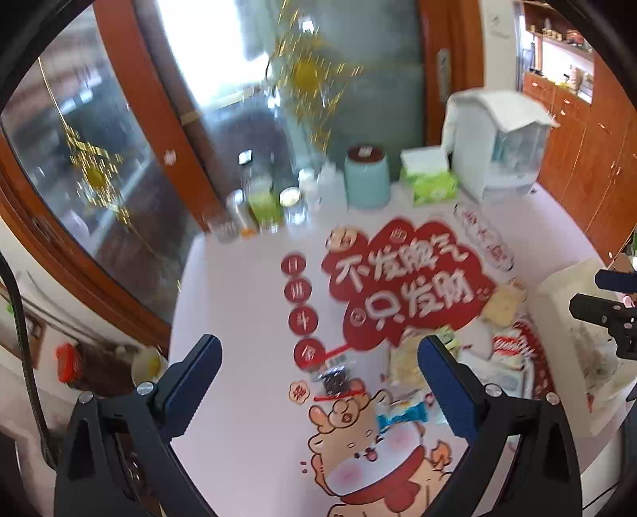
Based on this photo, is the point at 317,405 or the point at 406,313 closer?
the point at 317,405

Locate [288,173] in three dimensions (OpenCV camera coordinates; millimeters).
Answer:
(-73, -244, 590)

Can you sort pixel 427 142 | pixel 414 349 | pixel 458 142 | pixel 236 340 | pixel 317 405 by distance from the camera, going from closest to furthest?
pixel 414 349
pixel 317 405
pixel 236 340
pixel 458 142
pixel 427 142

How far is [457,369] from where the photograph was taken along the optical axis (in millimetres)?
75

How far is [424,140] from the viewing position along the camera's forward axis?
22.71 inches

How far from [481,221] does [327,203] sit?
1.265ft

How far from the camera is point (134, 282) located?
0.838 m

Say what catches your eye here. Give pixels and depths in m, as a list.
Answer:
- dark packet (334, 377): 0.360 m

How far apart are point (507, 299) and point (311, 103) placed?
0.568 metres

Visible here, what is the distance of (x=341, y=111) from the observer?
1.605ft

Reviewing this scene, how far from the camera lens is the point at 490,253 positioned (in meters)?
0.435

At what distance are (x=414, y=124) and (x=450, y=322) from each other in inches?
20.02

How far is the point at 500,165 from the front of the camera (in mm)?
420

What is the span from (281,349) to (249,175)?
14.23 inches

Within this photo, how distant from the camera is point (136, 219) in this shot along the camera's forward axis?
62.8cm

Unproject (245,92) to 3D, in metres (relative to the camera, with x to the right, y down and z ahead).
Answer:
(-0.155, -0.385, 0.412)

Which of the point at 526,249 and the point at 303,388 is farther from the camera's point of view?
the point at 526,249

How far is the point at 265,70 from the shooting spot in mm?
381
